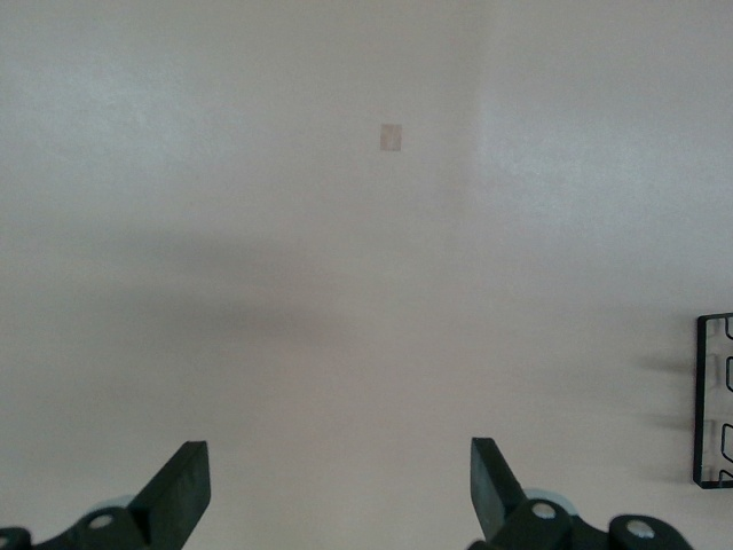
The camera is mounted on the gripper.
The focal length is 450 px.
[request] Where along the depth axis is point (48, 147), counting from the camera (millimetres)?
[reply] 531 millimetres
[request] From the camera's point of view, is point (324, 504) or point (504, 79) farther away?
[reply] point (324, 504)
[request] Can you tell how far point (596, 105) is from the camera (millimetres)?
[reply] 501 millimetres
